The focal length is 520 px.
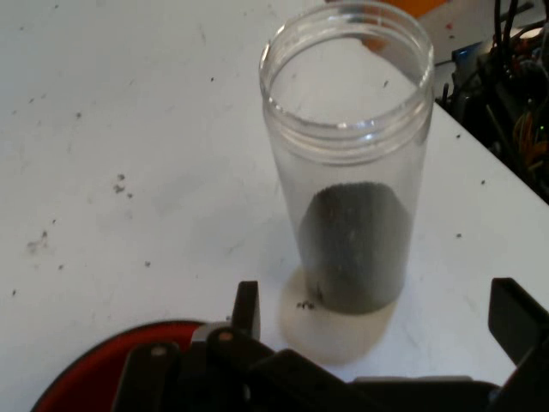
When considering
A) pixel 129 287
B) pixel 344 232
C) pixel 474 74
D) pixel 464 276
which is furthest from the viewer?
pixel 474 74

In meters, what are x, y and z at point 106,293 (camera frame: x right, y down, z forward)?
(-0.117, 0.061, 0.366)

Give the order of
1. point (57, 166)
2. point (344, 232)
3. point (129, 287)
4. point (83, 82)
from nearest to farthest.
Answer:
point (344, 232)
point (129, 287)
point (57, 166)
point (83, 82)

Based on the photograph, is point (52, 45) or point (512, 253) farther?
point (52, 45)

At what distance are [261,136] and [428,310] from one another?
0.184 meters

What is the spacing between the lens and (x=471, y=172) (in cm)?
36.3

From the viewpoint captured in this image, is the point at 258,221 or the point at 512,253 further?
the point at 258,221

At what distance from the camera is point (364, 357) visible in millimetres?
313

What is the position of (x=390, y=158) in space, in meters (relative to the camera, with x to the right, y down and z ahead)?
(0.043, -0.018, 0.190)

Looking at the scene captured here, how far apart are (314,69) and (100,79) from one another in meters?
0.323

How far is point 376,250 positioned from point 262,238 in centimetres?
12.6

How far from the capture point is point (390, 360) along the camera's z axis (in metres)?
0.310

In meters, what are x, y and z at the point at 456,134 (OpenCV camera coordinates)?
(0.134, -0.053, 0.382)

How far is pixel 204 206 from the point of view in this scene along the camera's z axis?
0.389 m

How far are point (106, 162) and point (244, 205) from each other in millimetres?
128

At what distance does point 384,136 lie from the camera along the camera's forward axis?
0.587 ft

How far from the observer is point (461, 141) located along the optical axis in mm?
378

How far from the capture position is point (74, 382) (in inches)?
10.82

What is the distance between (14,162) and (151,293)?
0.186 meters

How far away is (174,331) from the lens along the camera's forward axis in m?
0.277

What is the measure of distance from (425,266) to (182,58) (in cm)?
28.6

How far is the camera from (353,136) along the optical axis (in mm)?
175
